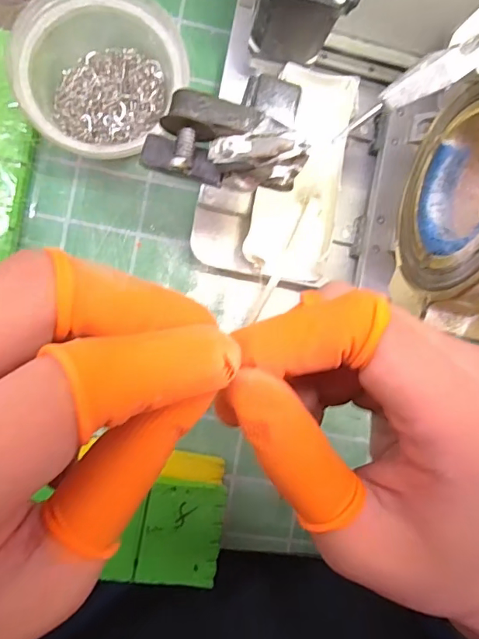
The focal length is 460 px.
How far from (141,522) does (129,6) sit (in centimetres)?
31.4

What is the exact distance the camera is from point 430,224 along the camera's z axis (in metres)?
0.21

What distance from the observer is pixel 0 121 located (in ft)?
0.95

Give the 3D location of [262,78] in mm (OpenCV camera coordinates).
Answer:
(10, -107, 199)

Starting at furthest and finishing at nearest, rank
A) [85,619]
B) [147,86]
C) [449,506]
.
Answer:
1. [85,619]
2. [147,86]
3. [449,506]

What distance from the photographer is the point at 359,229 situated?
1.006 ft

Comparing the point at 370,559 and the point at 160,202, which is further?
the point at 160,202

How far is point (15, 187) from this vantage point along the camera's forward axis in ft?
0.95

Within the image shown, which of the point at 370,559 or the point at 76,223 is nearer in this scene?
the point at 370,559

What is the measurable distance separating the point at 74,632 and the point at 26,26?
0.38 meters

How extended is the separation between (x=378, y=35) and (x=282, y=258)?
6.56 inches

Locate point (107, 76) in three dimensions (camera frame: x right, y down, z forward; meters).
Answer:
(-0.086, -0.159, 0.293)

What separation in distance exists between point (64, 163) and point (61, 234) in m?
0.05

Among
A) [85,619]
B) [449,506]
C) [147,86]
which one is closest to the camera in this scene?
[449,506]

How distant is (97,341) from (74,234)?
0.23 meters

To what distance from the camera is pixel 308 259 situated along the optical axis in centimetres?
30.4

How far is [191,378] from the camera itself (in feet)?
0.37

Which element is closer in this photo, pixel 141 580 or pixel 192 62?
pixel 141 580

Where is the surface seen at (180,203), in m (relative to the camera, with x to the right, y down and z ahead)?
(-0.041, -0.082, 0.317)

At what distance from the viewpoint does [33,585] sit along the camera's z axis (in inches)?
4.47

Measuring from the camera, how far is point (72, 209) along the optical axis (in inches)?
12.16

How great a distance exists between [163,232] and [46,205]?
0.262 ft

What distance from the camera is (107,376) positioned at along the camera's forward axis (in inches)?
3.78
